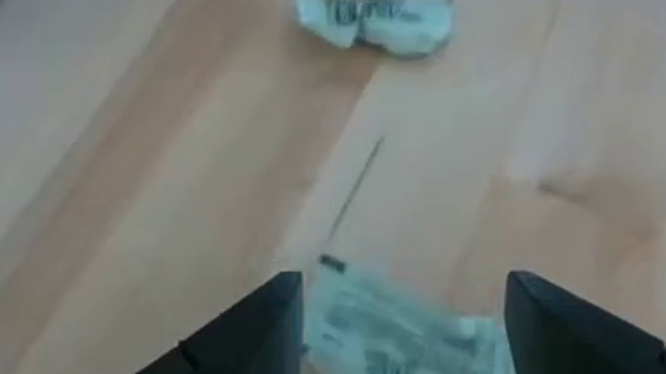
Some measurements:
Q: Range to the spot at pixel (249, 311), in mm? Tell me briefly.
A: The spot at pixel (249, 311) appears at a camera distance of 88 mm.
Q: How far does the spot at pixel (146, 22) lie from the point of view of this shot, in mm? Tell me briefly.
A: The camera is separated from the spot at pixel (146, 22) by 201 mm.
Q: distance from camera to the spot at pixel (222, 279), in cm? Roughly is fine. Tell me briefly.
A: Along the camera's viewing axis, the spot at pixel (222, 279) is 15 cm out.
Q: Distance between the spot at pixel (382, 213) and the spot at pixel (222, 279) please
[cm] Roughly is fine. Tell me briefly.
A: Straight-line distance, the spot at pixel (382, 213) to the spot at pixel (222, 279): 4 cm.
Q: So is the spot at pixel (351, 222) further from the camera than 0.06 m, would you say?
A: Yes.
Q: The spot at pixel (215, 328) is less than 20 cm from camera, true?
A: Yes.
